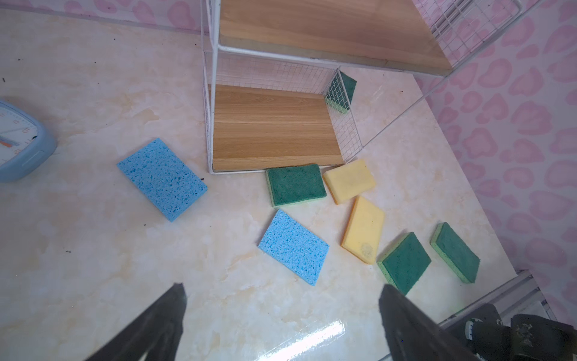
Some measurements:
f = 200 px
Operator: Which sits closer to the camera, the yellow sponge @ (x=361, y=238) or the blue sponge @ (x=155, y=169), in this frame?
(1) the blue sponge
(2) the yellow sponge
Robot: 1
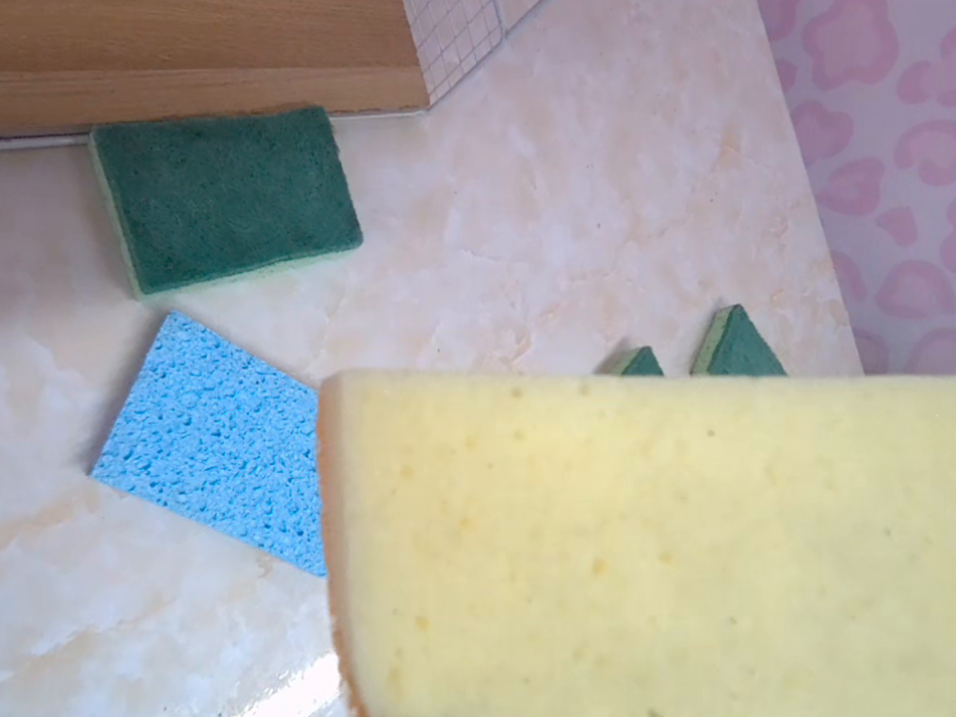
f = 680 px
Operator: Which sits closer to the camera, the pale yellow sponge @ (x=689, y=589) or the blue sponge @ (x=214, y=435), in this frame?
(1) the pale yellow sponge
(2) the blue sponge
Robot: 1
